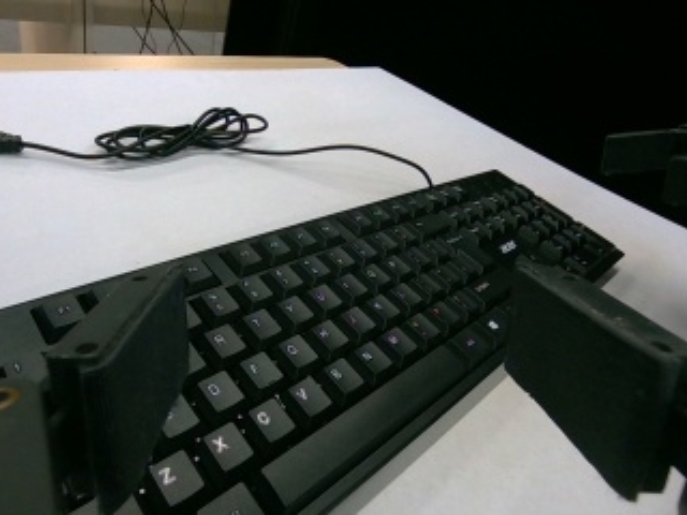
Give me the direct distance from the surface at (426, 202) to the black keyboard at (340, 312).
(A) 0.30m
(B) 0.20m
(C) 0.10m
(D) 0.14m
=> (D) 0.14m
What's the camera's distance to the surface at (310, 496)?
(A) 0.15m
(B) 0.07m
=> (A) 0.15m
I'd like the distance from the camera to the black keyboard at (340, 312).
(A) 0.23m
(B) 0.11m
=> (A) 0.23m
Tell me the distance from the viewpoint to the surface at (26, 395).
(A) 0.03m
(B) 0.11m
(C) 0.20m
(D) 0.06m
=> (D) 0.06m
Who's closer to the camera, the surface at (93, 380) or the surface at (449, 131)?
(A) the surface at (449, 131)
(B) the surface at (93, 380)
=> (B) the surface at (93, 380)
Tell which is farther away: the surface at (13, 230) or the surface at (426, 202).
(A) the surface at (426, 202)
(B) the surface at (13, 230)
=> (A) the surface at (426, 202)
